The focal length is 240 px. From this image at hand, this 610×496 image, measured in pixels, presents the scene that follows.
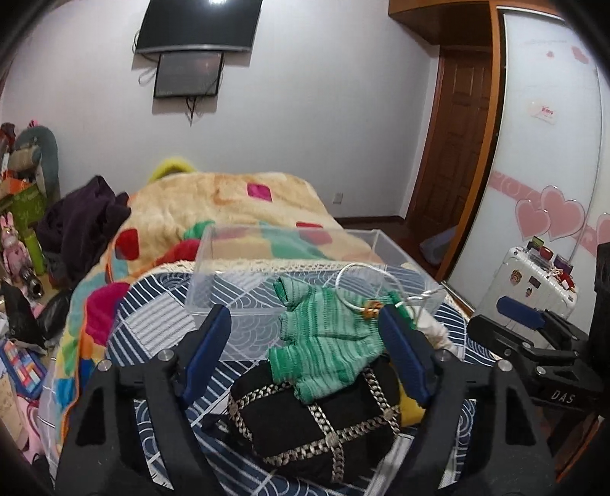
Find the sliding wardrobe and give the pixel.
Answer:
(549,153)

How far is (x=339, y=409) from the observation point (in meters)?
0.118

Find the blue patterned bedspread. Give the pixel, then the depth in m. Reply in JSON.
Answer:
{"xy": [153, 317], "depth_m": 0.216}

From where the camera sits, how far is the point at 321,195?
1.859 m

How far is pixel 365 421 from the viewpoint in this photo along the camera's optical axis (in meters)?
0.115

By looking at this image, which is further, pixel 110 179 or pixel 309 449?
pixel 110 179

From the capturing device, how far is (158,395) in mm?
49

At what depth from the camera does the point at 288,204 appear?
0.779m

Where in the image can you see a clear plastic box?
(244, 263)

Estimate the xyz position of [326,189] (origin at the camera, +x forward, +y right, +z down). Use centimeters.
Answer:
(184.9, 17.4, -46.2)

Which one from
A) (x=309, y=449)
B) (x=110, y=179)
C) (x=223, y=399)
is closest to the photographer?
(x=309, y=449)

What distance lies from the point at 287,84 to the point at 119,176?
1237 mm

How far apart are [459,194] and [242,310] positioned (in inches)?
82.77

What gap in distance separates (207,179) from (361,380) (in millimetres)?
766

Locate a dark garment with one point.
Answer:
(80,225)

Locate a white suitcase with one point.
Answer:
(534, 282)

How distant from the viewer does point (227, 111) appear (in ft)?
4.018

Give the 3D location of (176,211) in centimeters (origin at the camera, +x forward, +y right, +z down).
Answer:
(59.8, -37.1, -10.2)

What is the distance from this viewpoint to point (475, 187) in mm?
1020

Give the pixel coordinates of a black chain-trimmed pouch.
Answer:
(305,424)

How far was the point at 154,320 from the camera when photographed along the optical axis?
0.213 metres

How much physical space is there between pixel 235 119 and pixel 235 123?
31 mm

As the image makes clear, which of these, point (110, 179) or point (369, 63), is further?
point (369, 63)
